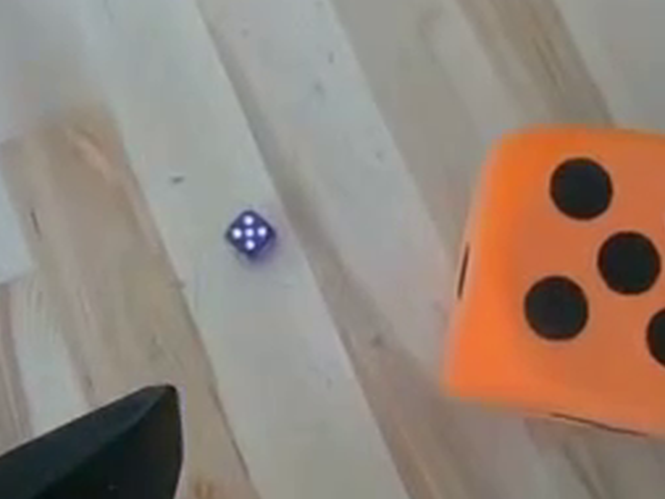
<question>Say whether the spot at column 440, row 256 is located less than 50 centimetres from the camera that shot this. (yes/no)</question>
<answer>yes</answer>
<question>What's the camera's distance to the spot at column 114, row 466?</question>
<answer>8.9 centimetres</answer>
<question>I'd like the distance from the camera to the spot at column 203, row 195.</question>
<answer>30.7 centimetres</answer>
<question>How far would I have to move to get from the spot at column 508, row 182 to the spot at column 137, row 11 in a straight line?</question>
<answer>16.8 centimetres</answer>
